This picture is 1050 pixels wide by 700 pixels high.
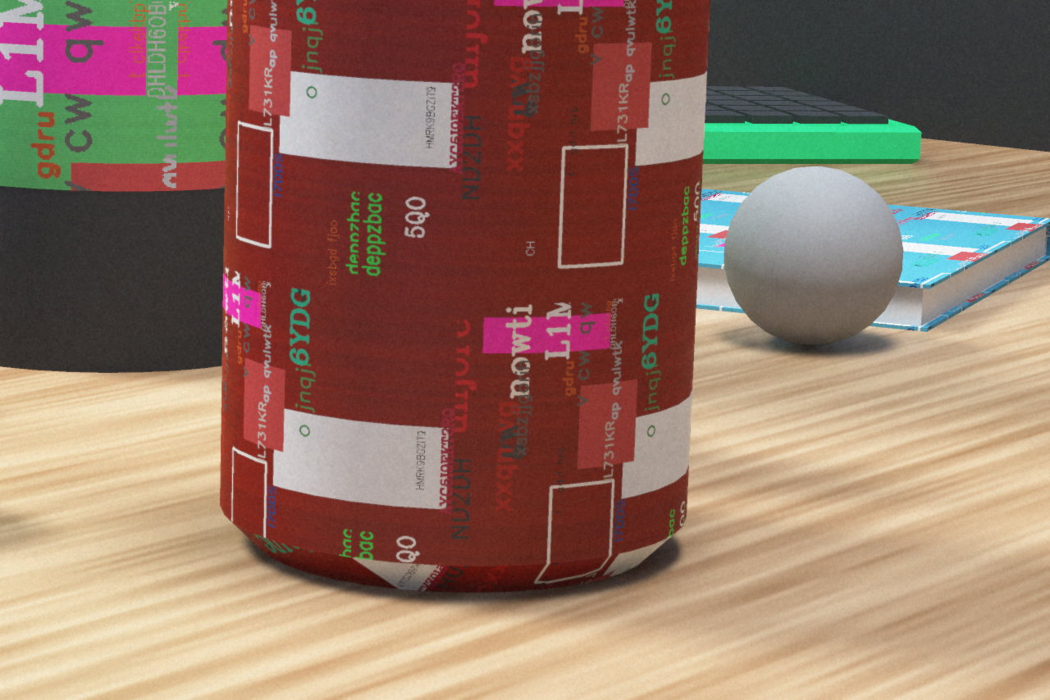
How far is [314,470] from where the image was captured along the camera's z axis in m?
0.457

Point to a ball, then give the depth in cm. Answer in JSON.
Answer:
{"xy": [813, 256], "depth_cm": 66.6}

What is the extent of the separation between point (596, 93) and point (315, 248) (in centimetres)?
5.0

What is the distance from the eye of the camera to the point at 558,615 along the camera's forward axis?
44.9 centimetres

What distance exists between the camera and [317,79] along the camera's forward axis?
44.6cm

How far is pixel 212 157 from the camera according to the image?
24.73 inches

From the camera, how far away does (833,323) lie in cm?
67.4

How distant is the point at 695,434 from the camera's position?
23.06 inches

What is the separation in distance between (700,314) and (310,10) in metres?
0.296

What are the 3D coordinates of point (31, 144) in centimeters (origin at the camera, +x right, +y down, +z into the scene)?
(-10.6, -4.4, 61.8)

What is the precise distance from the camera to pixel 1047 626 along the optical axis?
0.452 metres

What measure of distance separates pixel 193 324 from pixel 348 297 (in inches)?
7.43

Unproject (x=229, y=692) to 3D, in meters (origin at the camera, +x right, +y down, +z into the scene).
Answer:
(-0.042, 0.048, 0.405)

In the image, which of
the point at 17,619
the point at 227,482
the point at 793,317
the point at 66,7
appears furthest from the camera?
the point at 793,317

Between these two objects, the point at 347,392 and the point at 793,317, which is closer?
the point at 347,392

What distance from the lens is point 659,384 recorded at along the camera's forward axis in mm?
466

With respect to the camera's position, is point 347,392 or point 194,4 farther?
point 194,4

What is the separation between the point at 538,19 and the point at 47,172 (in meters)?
0.209
